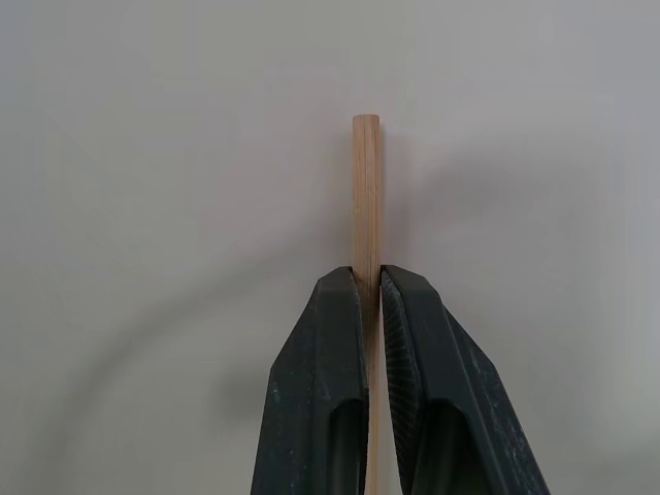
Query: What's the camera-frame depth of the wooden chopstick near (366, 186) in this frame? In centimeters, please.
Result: About 9.6 centimeters.
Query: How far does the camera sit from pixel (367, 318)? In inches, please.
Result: It's about 3.8 inches away.
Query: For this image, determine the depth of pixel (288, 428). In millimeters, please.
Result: It's roughly 58 millimeters from the lens.
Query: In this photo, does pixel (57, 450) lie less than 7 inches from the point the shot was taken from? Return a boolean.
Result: true
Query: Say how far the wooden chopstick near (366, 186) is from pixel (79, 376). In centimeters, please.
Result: It comes to 9.1 centimeters.
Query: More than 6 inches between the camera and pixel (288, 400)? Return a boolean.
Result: false
